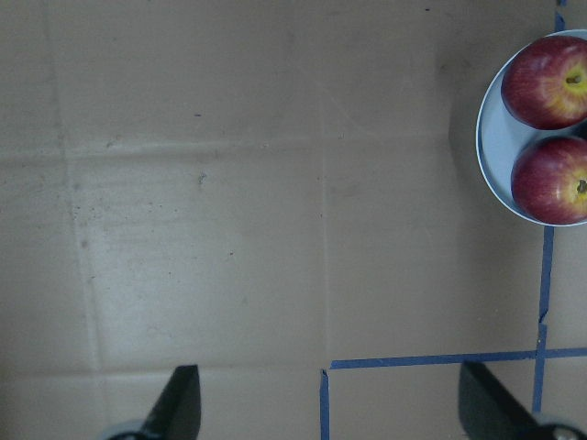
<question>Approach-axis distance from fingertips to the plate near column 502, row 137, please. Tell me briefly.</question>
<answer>26.5 cm.</answer>
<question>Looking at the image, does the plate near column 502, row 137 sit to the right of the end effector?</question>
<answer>yep</answer>
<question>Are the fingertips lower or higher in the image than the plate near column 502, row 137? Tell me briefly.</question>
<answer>The fingertips are lower in the image.</answer>
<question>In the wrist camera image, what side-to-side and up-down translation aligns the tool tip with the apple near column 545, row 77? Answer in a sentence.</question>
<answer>That's 18.7 cm to the right and 15.4 cm up.</answer>
